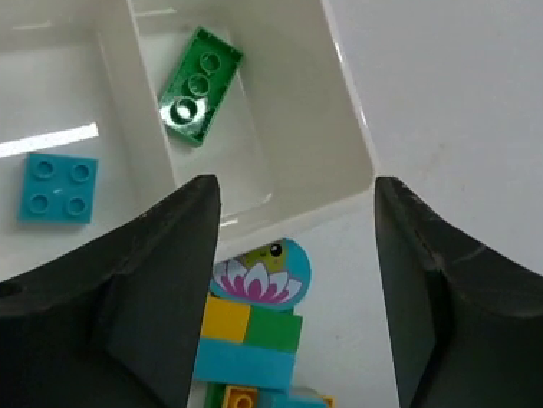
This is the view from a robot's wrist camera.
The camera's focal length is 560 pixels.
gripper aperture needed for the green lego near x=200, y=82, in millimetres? 31 millimetres
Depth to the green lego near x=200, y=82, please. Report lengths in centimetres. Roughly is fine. 32 centimetres
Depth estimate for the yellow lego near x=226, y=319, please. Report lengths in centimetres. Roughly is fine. 28 centimetres
